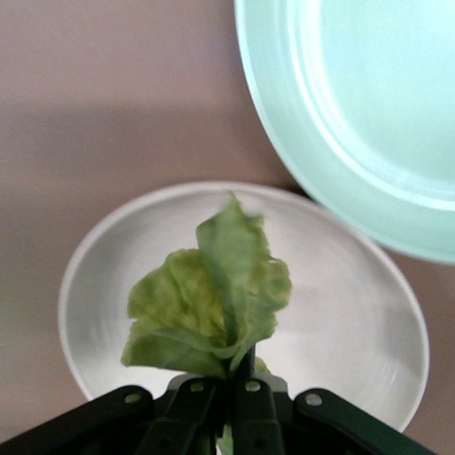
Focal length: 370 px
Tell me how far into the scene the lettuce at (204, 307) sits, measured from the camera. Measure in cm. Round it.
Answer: 14 cm, roughly.
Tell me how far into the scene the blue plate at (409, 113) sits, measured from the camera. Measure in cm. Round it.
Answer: 15 cm, roughly.
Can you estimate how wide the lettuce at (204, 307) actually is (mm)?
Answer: I'd put it at 64 mm.
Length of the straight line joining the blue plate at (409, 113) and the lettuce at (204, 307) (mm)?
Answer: Best guess: 112 mm.
